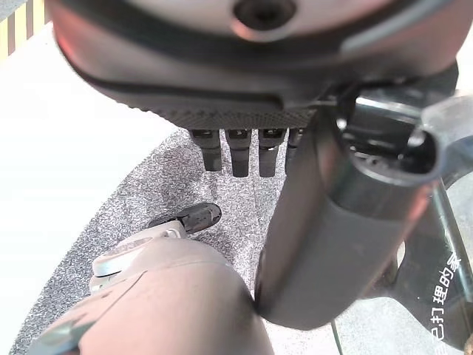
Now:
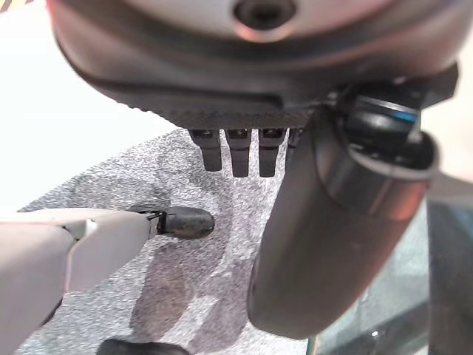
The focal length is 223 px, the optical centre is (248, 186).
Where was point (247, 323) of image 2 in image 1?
hidden
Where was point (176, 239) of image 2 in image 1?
[195, 233]
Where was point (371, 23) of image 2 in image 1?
on the gripper
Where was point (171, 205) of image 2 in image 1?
[179, 209]
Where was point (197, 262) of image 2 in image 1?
[219, 243]
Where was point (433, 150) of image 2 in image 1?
on the gripper
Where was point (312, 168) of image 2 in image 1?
on the gripper
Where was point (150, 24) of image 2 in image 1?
on the gripper
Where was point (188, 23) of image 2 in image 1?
on the gripper
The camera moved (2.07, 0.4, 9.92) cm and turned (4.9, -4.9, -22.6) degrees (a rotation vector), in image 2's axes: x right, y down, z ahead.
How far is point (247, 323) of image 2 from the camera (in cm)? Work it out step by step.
Match in image 1: hidden, so can't triangulate
Depth by eye ≈ 49.8 cm
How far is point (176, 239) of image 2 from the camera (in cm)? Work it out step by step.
Match in image 1: (195, 233)
Lens distortion: small
With the camera's turn undone = (195, 233) rotated by (-4.9, 4.9, 22.6) degrees = (196, 231)
Disparity in x = 196 - 176 = 20 px
Pixels from centre = 196 - 248 = -52 px
Depth = (focal length × move right - pixels from centre × move ahead) / disparity = (223 × 2.07 - (-52) × 9.92) / 20 = (461.61 - (-515.84)) / 20 = 977.45 / 20 = 48.9 cm
